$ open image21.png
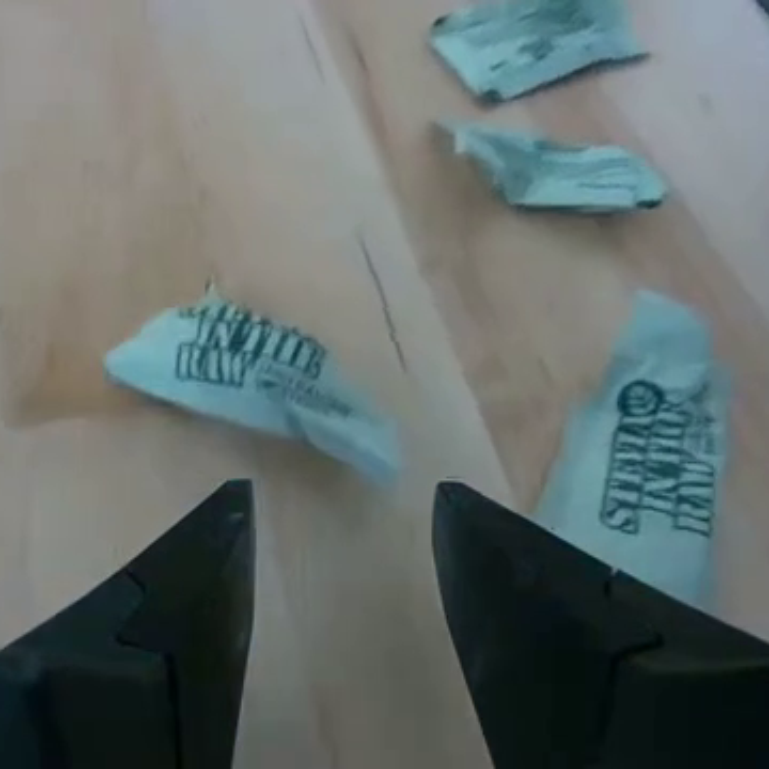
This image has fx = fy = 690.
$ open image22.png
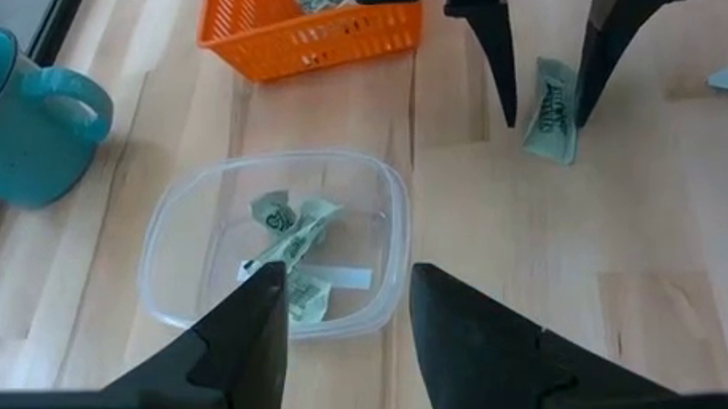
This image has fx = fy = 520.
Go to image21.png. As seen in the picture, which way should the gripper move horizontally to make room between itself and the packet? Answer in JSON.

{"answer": "right"}

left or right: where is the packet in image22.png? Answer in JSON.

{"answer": "right"}

